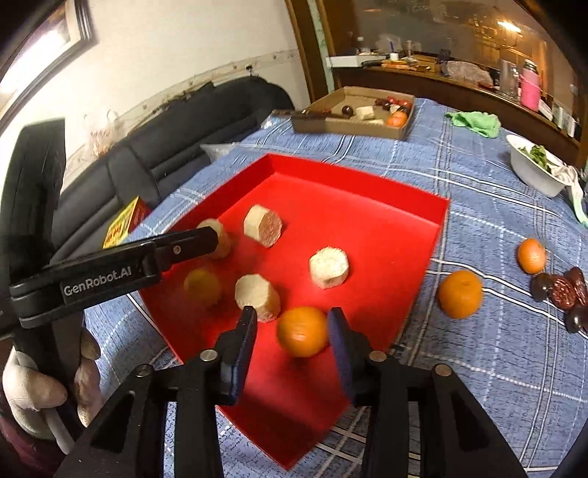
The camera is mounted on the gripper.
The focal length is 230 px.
**Question:** How far from the spot at pixel (351, 180) is the spot at pixel (263, 139), in centimeters? Format: JSON
**Answer:** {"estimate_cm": 23.9}

**Question:** Who's closer to the camera, the spot at pixel (386, 81) or the spot at pixel (244, 248)? Format: JSON
**Answer:** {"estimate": "spot at pixel (244, 248)"}

**Question:** Say whether the spot at pixel (384, 235) sits closer to the lens than the spot at pixel (339, 295) does. Format: JSON
**Answer:** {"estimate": false}

